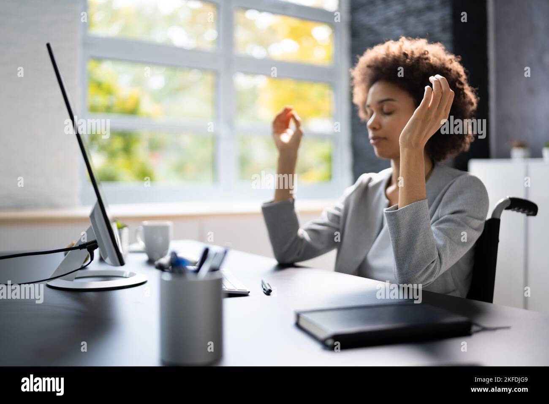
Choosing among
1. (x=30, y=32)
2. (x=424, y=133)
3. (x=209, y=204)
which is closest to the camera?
(x=424, y=133)

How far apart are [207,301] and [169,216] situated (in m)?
2.23

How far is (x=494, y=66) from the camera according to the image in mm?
3807

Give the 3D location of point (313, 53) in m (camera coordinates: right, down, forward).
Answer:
(0.33, -1.27, 4.16)

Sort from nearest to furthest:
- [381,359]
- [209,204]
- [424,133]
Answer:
[381,359] → [424,133] → [209,204]

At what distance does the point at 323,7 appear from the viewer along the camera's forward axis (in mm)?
4164

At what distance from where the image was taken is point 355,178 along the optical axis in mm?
4254

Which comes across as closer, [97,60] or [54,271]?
[54,271]

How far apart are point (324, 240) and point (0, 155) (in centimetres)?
219

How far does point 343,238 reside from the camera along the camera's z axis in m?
1.60

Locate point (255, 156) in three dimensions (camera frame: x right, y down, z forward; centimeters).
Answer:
(-15, -36, 392)

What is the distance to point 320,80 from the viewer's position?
4.16m

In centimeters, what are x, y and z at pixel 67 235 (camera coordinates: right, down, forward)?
(-110, 18, 259)

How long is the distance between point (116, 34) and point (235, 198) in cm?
145

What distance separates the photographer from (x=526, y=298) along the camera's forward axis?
2.93 metres

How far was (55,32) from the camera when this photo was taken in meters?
3.02

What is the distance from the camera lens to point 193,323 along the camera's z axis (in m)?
0.62

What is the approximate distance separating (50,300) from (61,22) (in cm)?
258

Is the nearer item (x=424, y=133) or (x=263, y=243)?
(x=424, y=133)

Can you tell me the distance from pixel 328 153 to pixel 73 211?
2.23 meters

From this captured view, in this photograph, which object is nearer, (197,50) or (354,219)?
(354,219)

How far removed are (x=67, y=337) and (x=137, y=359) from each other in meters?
0.17

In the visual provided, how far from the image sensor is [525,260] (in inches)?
116
